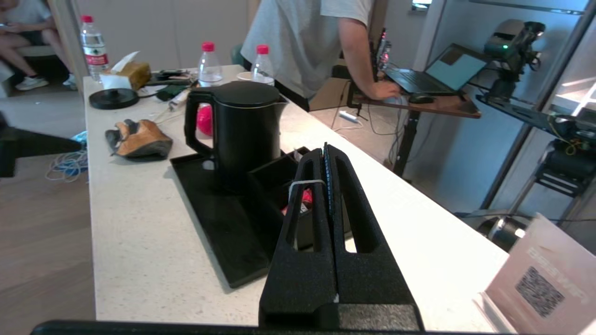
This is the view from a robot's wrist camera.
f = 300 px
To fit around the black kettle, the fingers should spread 19.3 cm.
